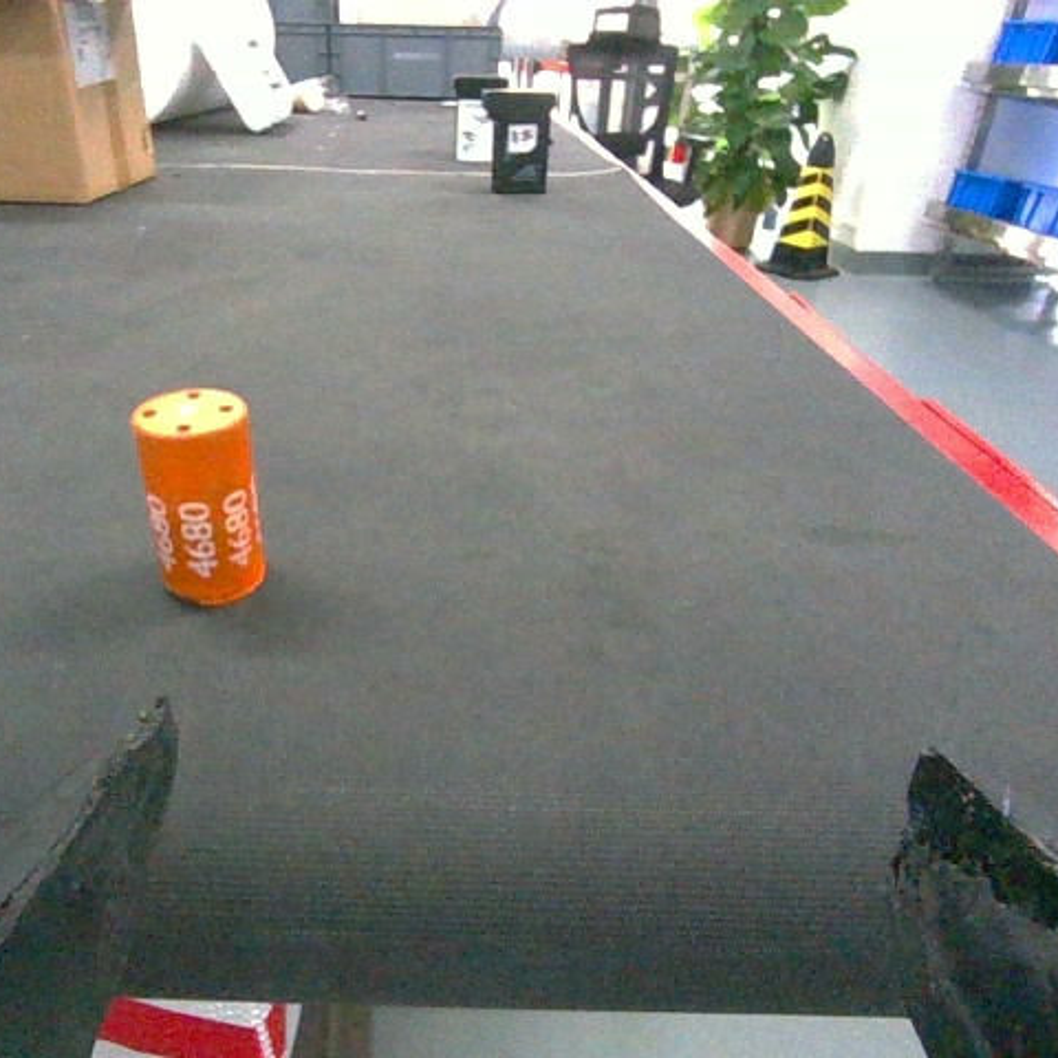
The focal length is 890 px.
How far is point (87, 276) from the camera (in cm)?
83.9
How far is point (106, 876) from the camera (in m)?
0.084
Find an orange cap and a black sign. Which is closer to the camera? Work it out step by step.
Orange cap: pixel (201, 497), depth ≈ 34.3 cm
Black sign: pixel (519, 144), depth ≈ 122.2 cm
Compare the depths: 34.3 < 122.2
Closer to the camera: orange cap
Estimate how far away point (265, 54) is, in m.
1.947
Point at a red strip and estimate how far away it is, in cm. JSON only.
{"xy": [940, 430], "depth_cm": 56.4}
